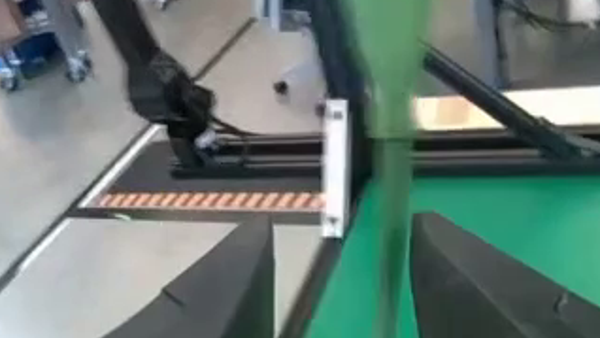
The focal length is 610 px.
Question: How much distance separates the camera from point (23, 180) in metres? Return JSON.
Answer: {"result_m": 2.95}

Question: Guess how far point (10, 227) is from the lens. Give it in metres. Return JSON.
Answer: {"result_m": 2.60}

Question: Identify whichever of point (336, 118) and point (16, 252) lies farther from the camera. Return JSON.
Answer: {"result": "point (16, 252)"}

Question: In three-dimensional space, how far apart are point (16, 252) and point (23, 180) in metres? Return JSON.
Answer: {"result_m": 0.64}

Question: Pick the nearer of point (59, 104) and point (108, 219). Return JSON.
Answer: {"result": "point (108, 219)"}

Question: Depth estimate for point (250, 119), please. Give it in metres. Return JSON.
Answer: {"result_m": 2.86}

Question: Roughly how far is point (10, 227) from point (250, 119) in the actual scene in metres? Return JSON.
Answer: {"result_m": 1.16}

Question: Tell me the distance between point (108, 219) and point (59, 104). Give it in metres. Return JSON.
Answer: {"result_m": 1.60}

